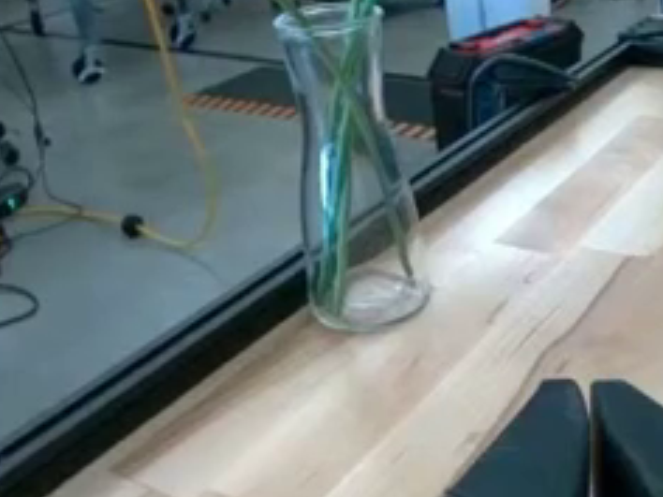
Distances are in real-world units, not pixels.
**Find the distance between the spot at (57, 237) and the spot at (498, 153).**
228.3 centimetres

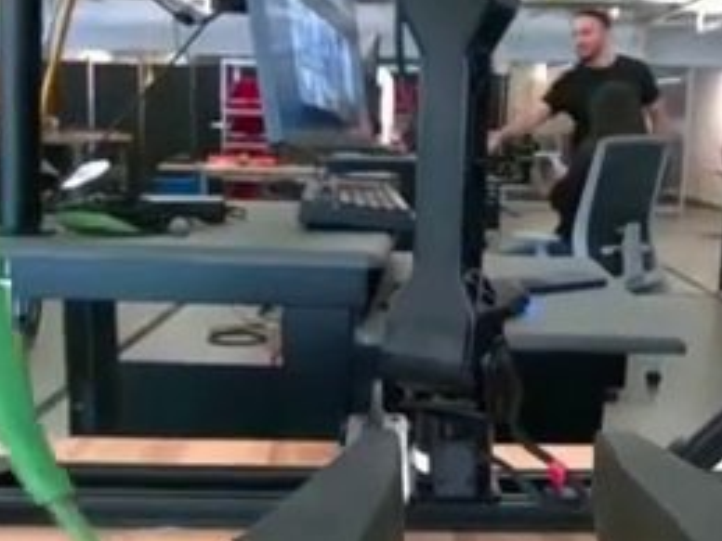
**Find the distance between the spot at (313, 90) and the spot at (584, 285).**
44.0 centimetres

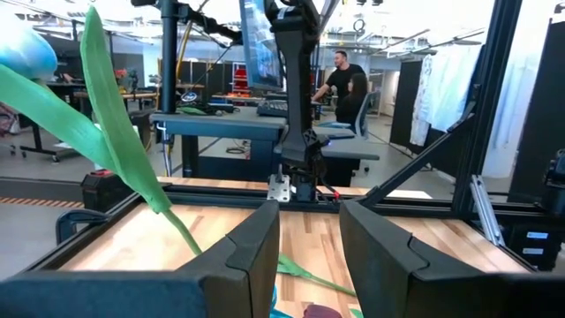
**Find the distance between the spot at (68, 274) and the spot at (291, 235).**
51.4 centimetres

